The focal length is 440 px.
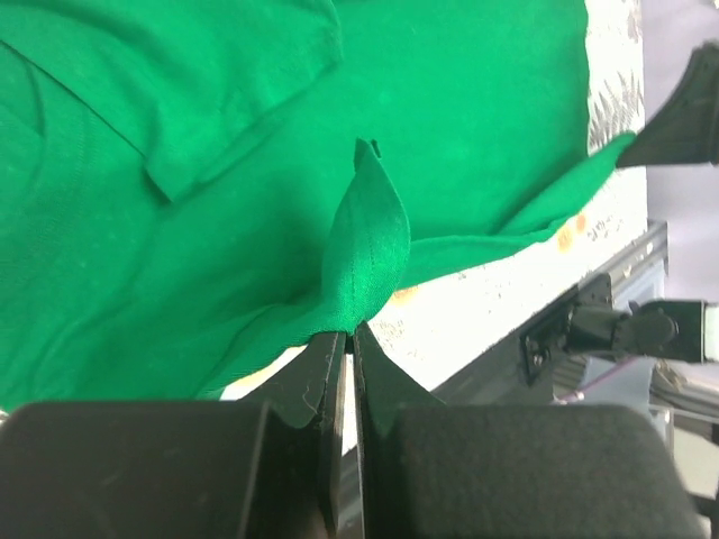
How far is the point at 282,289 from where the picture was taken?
306mm

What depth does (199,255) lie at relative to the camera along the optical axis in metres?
0.268

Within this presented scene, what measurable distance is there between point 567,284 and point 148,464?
581 mm

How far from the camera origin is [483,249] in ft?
1.341

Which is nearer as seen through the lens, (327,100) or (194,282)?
(194,282)

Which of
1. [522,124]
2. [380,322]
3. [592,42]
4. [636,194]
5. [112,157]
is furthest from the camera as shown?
[636,194]

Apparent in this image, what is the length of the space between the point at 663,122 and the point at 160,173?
0.458m

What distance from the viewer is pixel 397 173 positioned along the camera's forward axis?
354 mm

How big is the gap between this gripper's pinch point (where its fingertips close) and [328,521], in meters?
0.078

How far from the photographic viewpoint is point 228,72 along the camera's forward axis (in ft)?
0.844

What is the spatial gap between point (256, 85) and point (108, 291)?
0.148 m

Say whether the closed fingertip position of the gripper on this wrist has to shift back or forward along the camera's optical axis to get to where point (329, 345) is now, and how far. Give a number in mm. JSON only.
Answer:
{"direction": "back", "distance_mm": 37}

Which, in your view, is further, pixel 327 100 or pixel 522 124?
pixel 522 124

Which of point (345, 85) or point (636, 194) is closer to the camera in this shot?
point (345, 85)

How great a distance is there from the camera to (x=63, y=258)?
0.224 meters

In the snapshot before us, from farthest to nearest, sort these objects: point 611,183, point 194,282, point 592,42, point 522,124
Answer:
1. point 611,183
2. point 592,42
3. point 522,124
4. point 194,282

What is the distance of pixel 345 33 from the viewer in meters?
0.310

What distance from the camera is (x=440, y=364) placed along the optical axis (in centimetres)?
41.8

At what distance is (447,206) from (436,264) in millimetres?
55

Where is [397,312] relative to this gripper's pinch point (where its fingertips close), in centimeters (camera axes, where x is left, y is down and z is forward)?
(-4.1, 1.5, 22.7)

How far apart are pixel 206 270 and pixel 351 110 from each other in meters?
0.155

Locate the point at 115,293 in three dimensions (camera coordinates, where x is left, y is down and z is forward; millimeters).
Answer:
(130, 11, 241)

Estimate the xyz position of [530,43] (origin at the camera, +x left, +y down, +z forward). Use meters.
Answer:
(-0.179, -0.229, 0.433)

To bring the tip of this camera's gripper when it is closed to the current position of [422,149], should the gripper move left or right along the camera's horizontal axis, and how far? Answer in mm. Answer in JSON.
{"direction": "right", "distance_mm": 62}

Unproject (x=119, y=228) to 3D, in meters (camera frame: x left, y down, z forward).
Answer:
(0.126, -0.025, 0.239)

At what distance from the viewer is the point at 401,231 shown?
15.9 centimetres

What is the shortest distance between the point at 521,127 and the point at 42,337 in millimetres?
436
